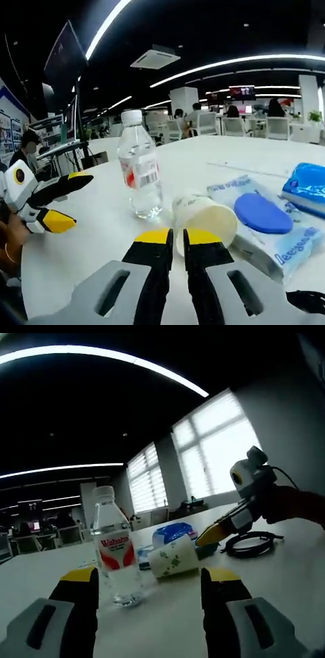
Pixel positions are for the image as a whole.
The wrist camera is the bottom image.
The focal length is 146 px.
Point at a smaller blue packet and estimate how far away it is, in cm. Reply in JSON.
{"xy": [173, 531], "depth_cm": 50.8}
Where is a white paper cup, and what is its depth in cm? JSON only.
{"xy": [173, 557], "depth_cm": 25.2}
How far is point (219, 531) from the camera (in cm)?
22.3
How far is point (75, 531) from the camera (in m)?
2.300
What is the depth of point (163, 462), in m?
3.928
